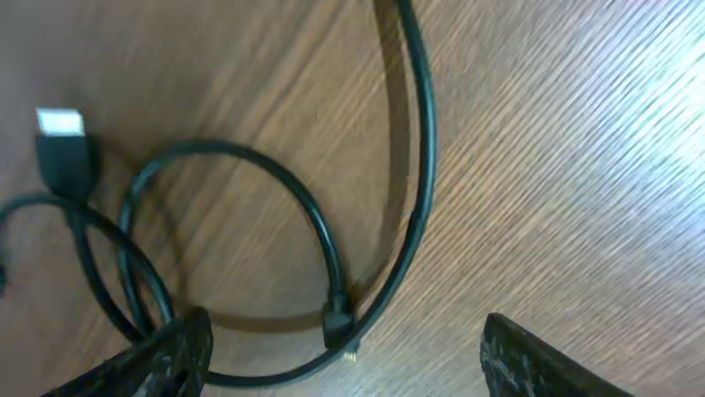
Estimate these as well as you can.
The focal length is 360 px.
small plug position in the image = 337,326
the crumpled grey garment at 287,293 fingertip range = not found
pixel of the USB plug = 61,138
